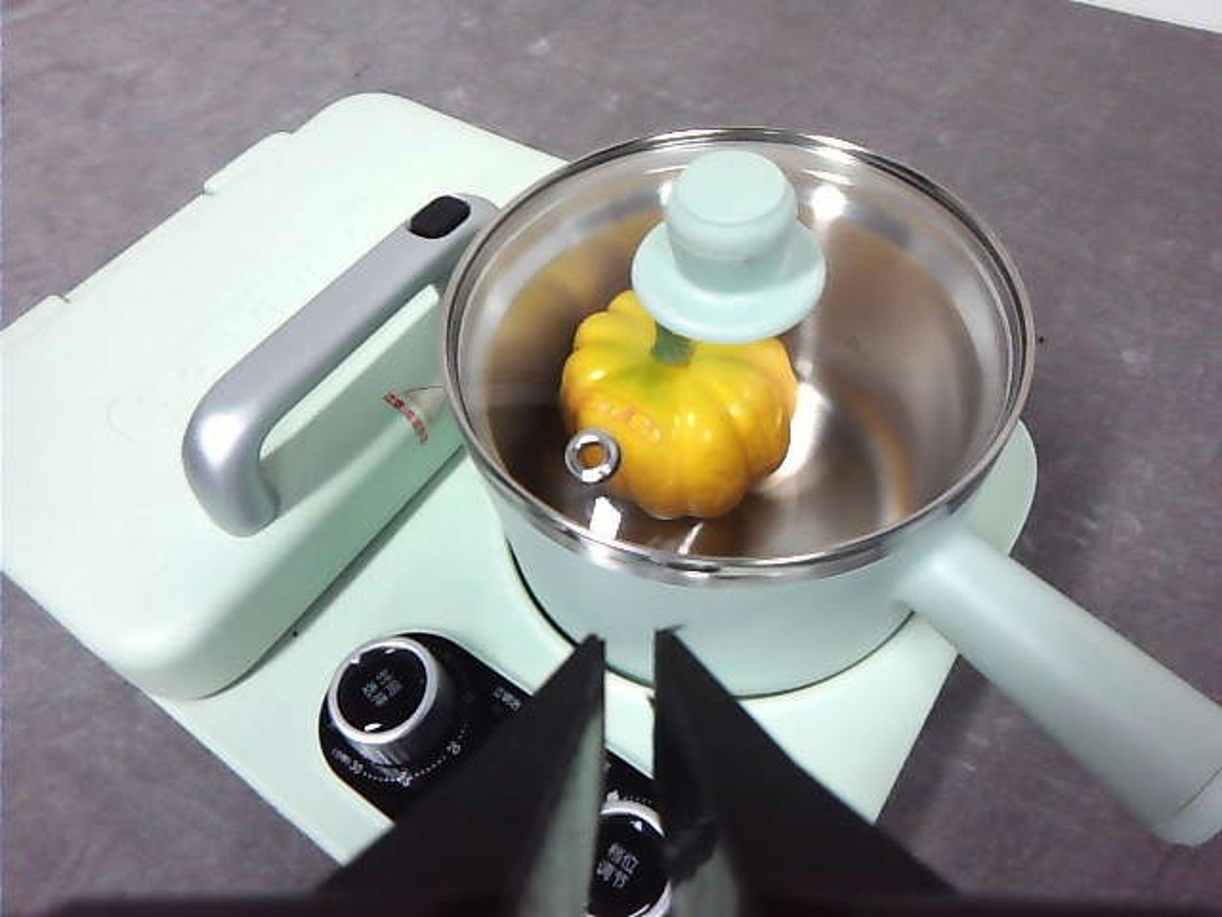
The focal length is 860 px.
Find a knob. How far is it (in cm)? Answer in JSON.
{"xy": [392, 698], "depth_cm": 25.3}
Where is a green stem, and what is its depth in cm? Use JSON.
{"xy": [669, 354], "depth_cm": 27.5}
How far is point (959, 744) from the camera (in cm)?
30.7
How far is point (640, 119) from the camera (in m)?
0.529
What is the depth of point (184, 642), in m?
0.258
